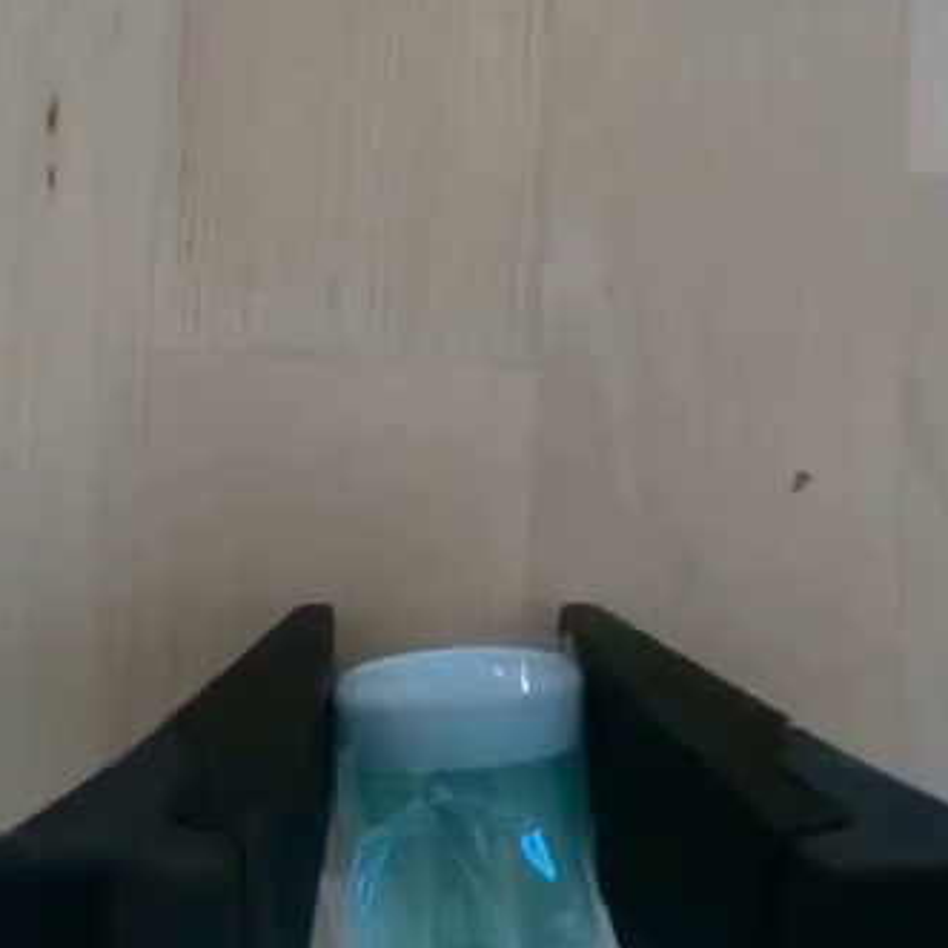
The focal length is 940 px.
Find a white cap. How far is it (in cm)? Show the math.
Pixel: (465, 705)
Endpoints: (456, 648), (462, 768)
Span in the image = sqrt((462 - 456)**2 + (768 - 648)**2) = 120 px
Physical span ~ 1.3 cm
Depth = focal length * physical span / span in the image = 940 * 1.3 / 120 = 10.2 cm
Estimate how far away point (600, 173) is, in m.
0.115
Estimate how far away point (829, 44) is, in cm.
11.8
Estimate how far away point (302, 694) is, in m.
0.083
